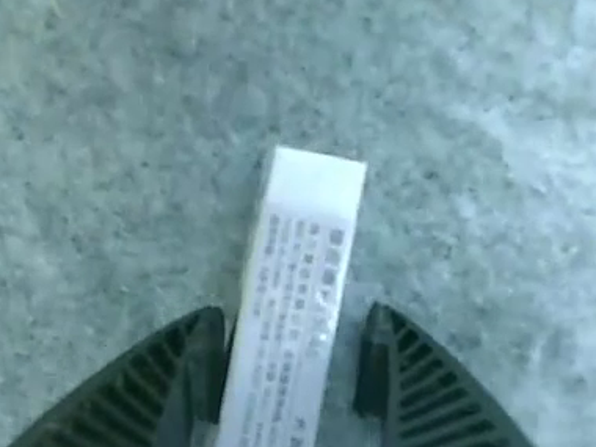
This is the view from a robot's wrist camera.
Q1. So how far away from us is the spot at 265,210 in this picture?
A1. About 12.0 centimetres.

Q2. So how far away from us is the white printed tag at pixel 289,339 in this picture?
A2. About 11.5 centimetres.

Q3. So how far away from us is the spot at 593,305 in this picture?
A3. About 11.9 centimetres.

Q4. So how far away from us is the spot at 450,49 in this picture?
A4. About 12.4 centimetres.

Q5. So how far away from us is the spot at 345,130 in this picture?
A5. About 12.6 centimetres.

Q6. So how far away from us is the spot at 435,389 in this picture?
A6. About 10.3 centimetres.

